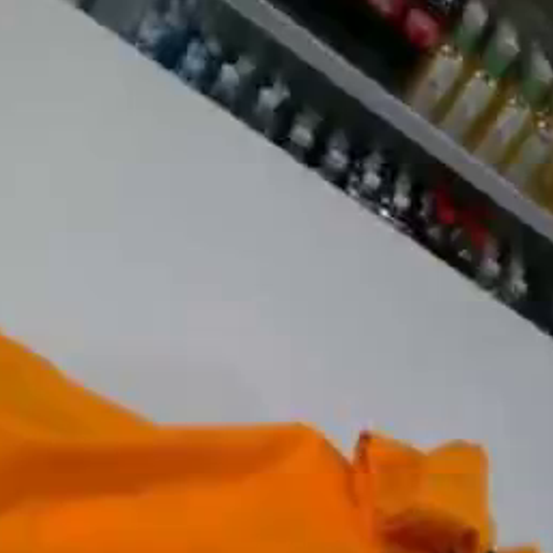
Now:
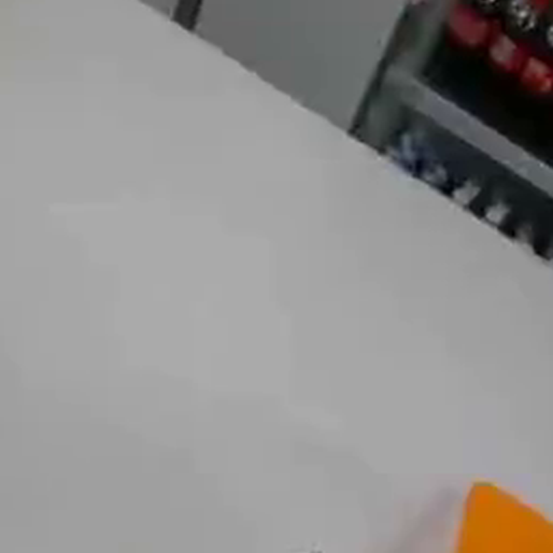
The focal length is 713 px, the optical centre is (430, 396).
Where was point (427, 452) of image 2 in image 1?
out of view
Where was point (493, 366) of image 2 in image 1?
[111, 222]
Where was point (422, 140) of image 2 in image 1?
[194, 7]
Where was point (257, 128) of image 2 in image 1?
out of view
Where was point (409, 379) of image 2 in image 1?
out of view
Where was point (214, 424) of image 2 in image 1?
out of view
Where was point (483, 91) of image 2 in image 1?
out of view
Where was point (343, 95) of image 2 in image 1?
out of view
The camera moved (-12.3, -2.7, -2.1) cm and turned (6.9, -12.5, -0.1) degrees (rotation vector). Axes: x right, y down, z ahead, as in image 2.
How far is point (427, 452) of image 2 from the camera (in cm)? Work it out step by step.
In image 1: out of view, so can't triangulate
Depth ≈ 33.7 cm
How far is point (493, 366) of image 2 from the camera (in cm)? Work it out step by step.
In image 1: (111, 222)
Lens distortion: small
Corrected for the turn = (111, 222) rotated by (-6.9, 12.5, 0.1) degrees = (288, 319)
Shift in x = 288 - 493 = -205 px
Pixels from centre = 288 - 430 = -142 px
Depth = (focal length * move right - pixels from centre * move ahead) / shift = (713 * (-12.3) - (-142) * (-2.1)) / (-205) = (-8769.9 - 298.2) / (-205) = -9068.1 / (-205) = 44.2 cm
